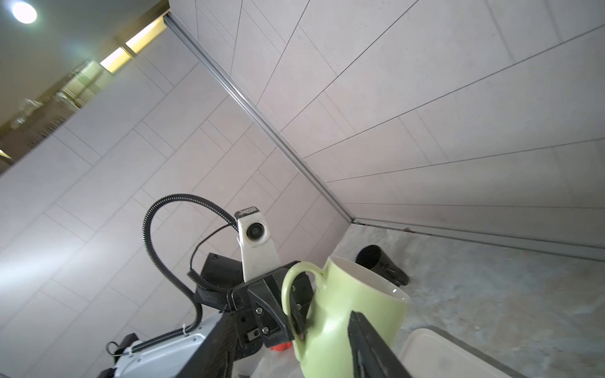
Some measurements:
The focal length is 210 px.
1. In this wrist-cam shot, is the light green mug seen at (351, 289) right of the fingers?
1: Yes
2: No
1
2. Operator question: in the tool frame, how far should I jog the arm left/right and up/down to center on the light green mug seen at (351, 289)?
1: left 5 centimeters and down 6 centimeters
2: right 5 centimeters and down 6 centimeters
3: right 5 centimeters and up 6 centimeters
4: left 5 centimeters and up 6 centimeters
2
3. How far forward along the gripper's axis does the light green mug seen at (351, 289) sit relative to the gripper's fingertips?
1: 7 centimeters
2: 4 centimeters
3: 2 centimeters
1
